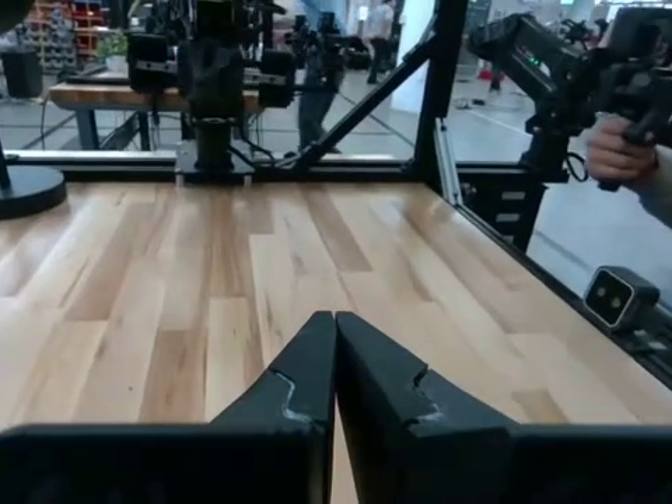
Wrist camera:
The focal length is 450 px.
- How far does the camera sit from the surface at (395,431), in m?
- Roughly 0.063m
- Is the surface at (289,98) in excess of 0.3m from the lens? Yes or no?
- Yes
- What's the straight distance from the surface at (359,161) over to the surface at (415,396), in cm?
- Roughly 78.9cm
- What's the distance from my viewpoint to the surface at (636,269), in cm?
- Roughly 251.9cm
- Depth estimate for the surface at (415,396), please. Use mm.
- Roughly 66mm
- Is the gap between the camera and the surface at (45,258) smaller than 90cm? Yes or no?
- Yes
